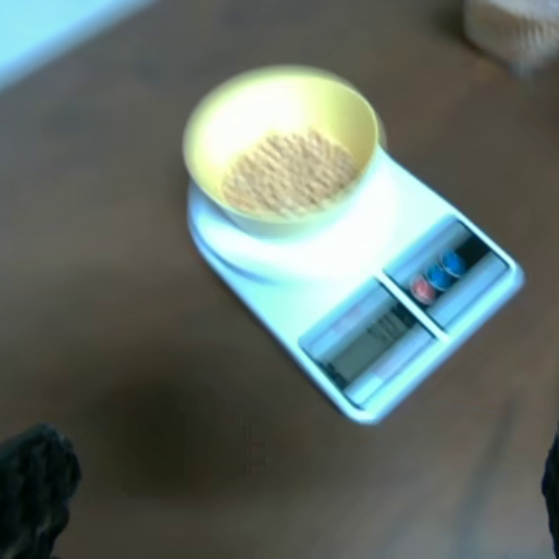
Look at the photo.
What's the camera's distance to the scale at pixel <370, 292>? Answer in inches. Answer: It's roughly 12.7 inches from the lens.
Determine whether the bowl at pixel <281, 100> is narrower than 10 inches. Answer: yes
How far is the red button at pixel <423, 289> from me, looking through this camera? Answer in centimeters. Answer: 32.3 centimeters or so.
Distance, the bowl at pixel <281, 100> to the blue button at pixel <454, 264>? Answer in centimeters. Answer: 16.1 centimeters or so.
